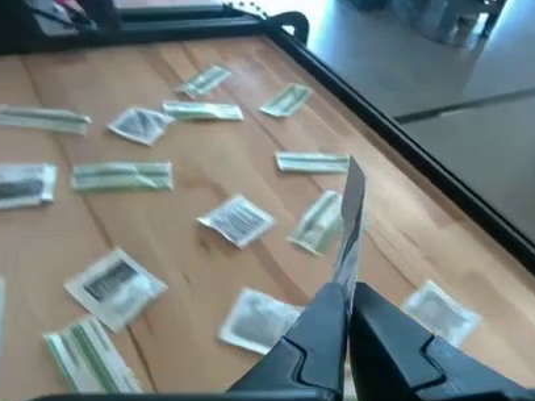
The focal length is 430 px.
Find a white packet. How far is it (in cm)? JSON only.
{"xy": [115, 288], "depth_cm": 32.7}
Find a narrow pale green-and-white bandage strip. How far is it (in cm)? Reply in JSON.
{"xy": [97, 372], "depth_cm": 28.1}
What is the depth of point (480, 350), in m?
0.355
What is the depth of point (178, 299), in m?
0.332
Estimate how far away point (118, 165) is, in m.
0.419
